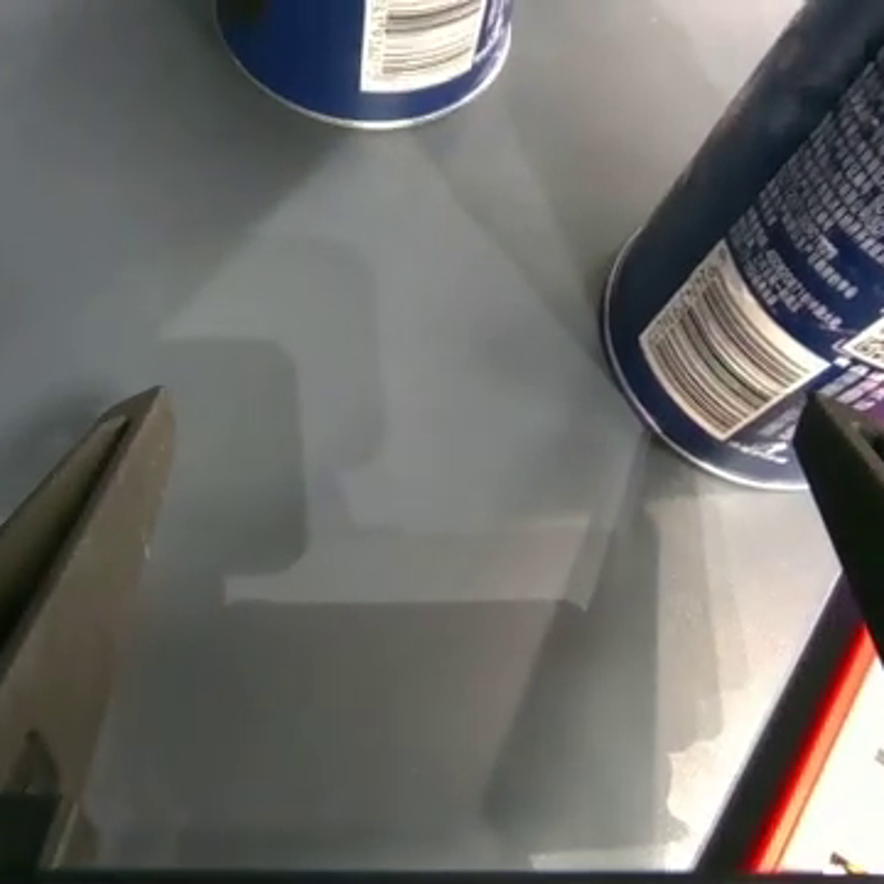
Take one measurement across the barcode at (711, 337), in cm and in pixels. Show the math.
True span ≈ 2.3 cm
Opposite edges: (676, 295), (770, 405)
Apparent span = √((770 - 676)² + (405 - 295)²) = 145 px
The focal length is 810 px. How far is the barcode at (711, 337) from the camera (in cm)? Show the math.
Depth = focal length · true span / apparent span = 810 · 2.3 / 145 = 12.8 cm
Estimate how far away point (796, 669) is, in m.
0.147
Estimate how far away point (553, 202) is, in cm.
17.2
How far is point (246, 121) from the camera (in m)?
0.171
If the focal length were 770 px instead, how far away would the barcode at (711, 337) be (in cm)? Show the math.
Depth = focal length · true span / apparent span = 770 · 2.3 / 145 = 12.2 cm
